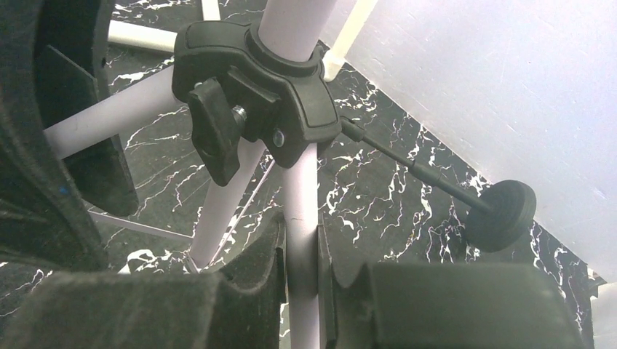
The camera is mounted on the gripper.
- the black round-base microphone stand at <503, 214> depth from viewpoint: 41.4 cm
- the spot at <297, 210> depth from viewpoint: 11.7 cm
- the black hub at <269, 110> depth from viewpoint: 10.3 cm
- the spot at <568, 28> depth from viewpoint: 42.4 cm
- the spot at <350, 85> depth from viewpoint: 57.0 cm
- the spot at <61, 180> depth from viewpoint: 11.2 cm
